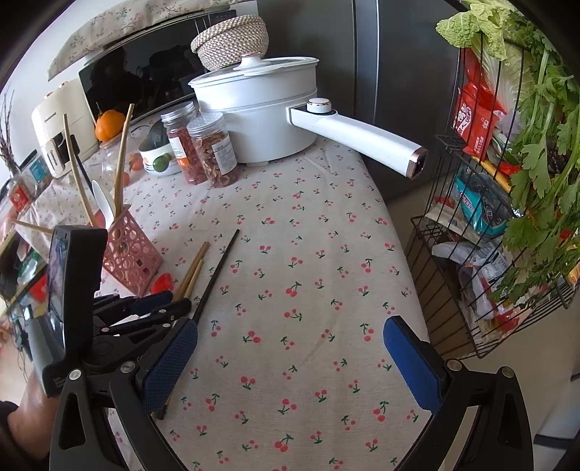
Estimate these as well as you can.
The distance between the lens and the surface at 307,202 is 309 mm.
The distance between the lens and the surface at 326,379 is 172 mm.
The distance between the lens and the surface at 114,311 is 166 mm.
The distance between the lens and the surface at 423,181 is 735 mm.
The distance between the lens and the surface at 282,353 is 192 mm.
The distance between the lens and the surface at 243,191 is 338 mm.
